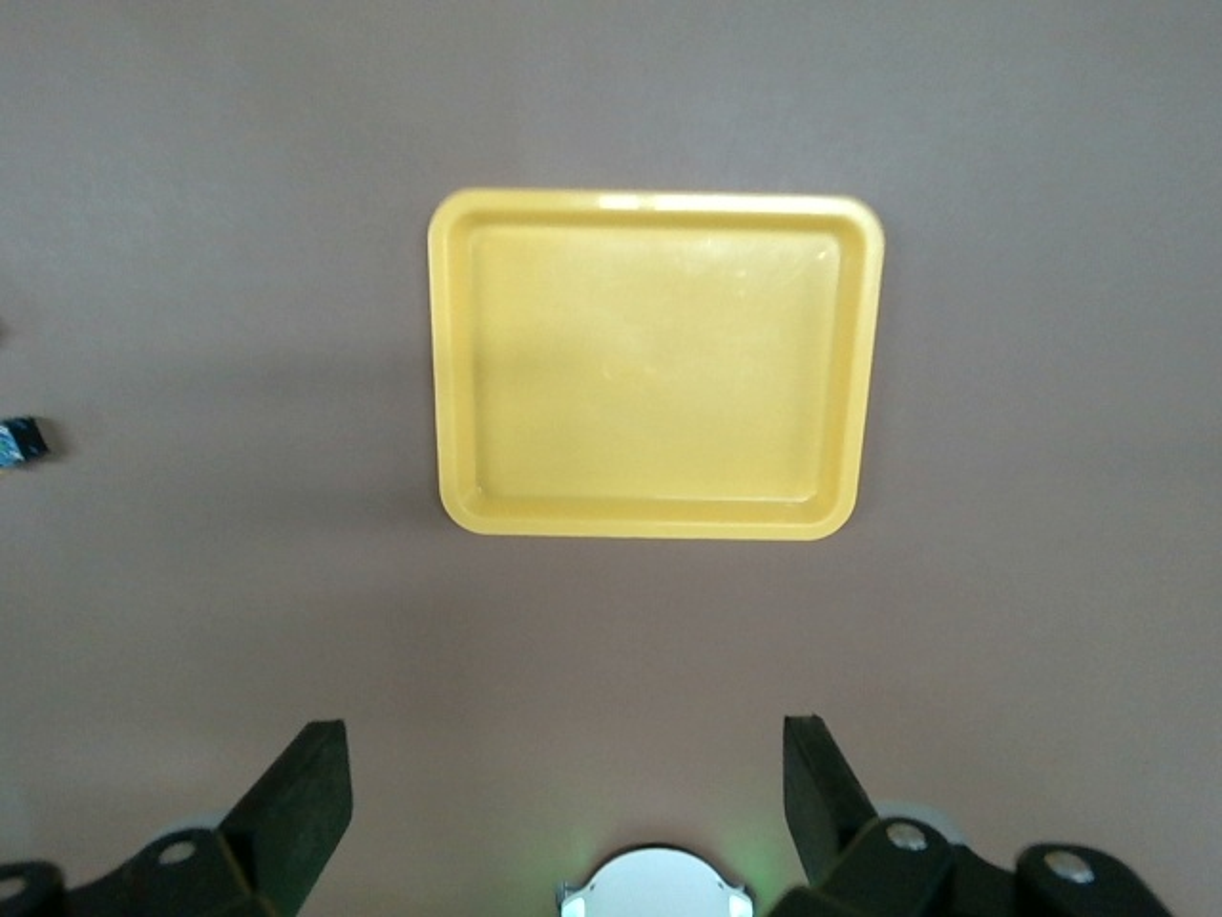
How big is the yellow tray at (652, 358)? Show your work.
Actual span ≈ 33.3 cm
Opposite edges: (435, 360), (868, 369)
Apparent span = sqrt((868 - 435)^2 + (369 - 360)^2) = 433 px
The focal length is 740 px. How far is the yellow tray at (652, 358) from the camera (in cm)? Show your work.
Distance from the camera = focal length * actual span / apparent span = 740 * 33.3 / 433 = 56.9 cm
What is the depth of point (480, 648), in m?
0.661
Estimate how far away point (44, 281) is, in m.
0.577
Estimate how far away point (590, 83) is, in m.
0.530
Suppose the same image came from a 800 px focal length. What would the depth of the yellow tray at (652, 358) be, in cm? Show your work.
Distance from the camera = focal length * actual span / apparent span = 800 * 33.3 / 433 = 61.5 cm
